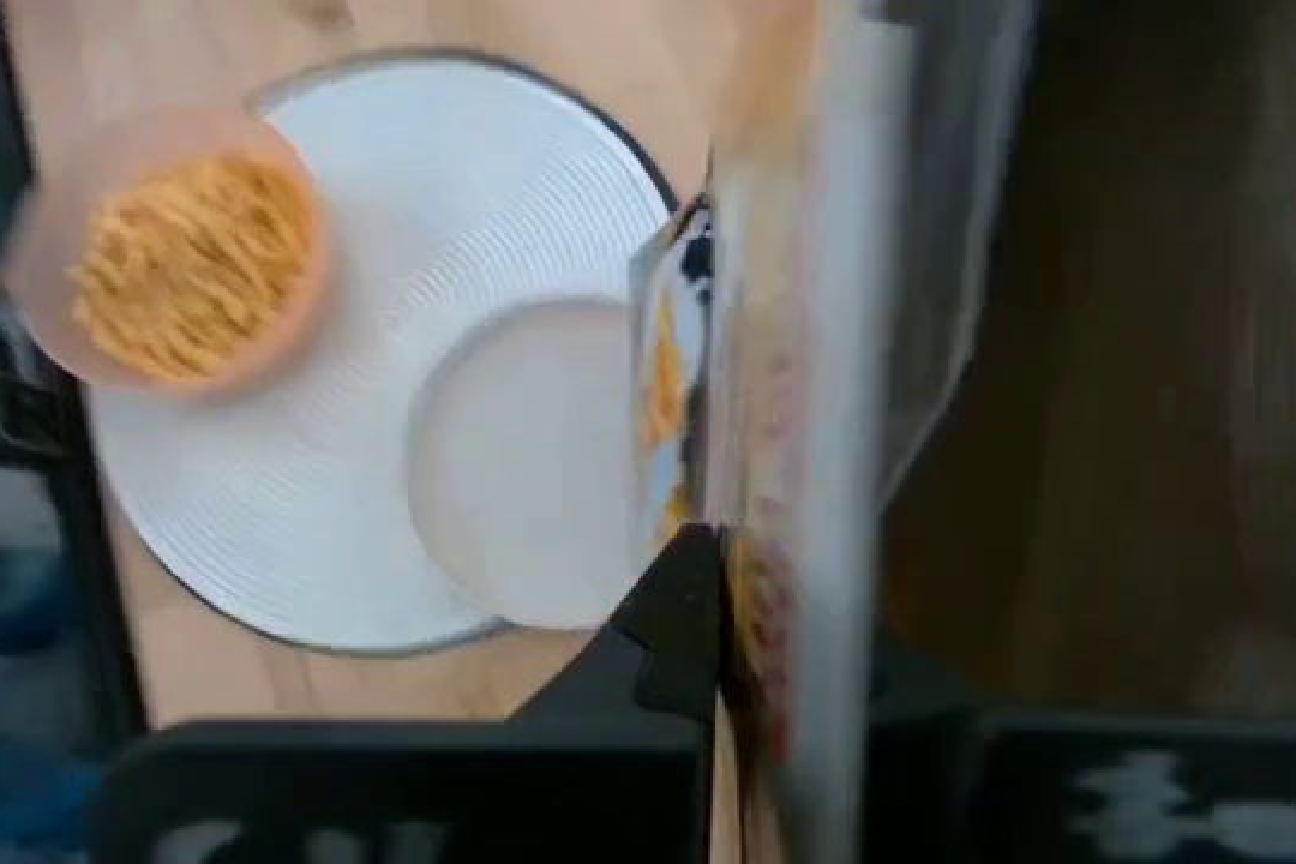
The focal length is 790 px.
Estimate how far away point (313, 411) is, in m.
0.474
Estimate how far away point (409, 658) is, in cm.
43.3
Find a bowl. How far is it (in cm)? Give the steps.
Location: (145, 142)
Opposite edges: (6, 249), (327, 249)
Size in the image = 327 - 6 = 321 px
Physical size ≈ 18.6 cm
Distance from the camera = focal length × physical size / size in the image = 790 × 18.6 / 321 = 45.8 cm
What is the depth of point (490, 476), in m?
0.448
